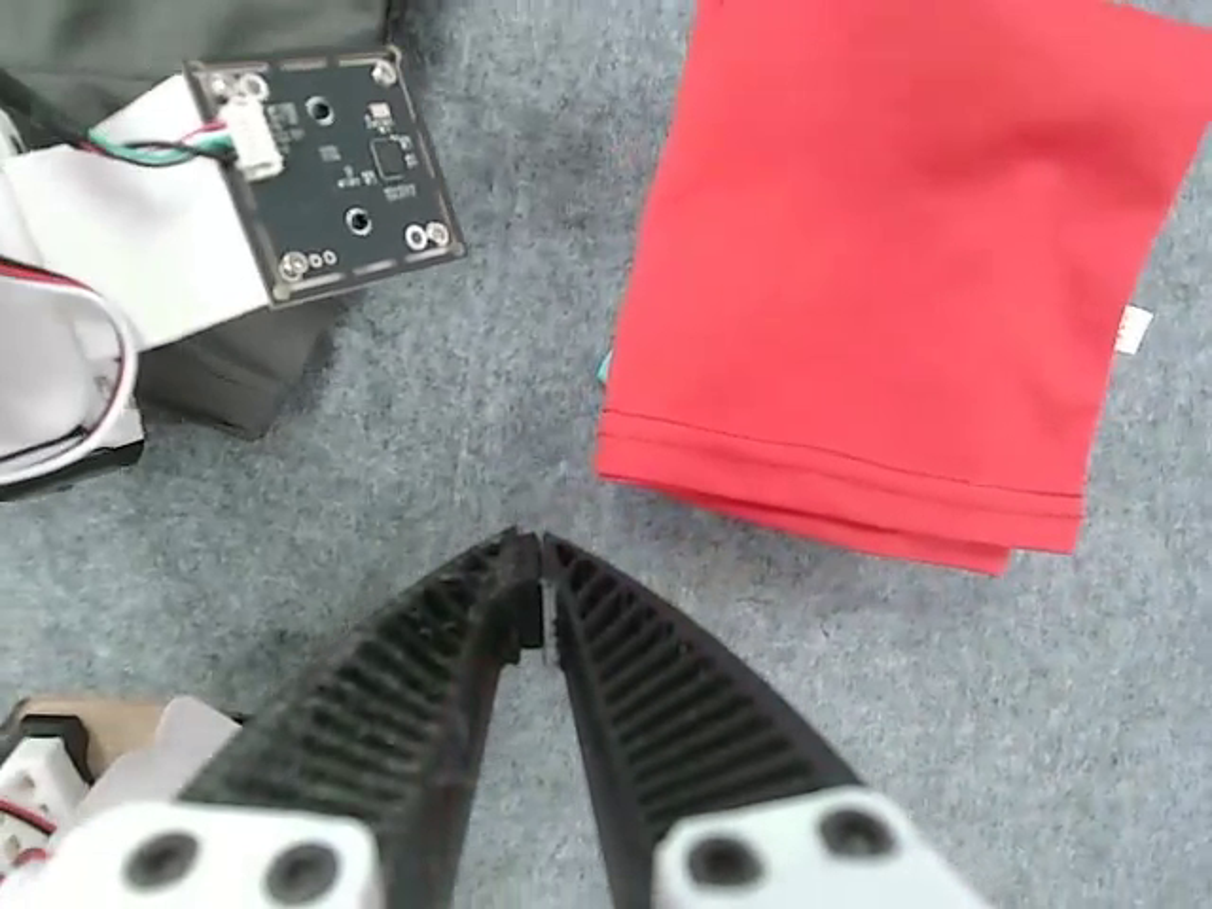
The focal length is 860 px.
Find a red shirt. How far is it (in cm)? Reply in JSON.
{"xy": [891, 285], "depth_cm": 25.1}
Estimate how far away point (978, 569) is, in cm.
27.4
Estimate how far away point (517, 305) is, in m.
0.283
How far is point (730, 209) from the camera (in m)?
0.244
